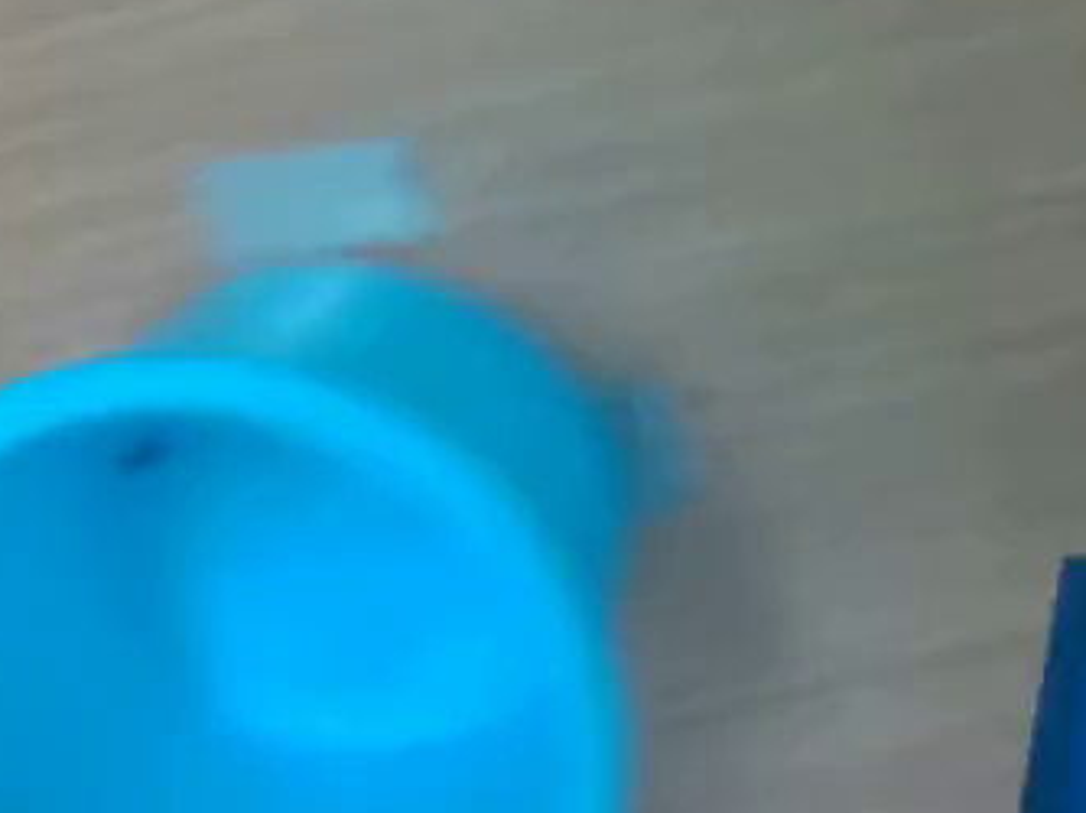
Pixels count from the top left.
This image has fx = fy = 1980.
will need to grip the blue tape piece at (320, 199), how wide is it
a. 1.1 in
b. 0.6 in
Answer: b.
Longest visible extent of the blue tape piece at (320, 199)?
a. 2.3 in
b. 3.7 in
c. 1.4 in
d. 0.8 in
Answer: c.
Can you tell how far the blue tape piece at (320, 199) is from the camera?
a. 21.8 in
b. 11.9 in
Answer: b.
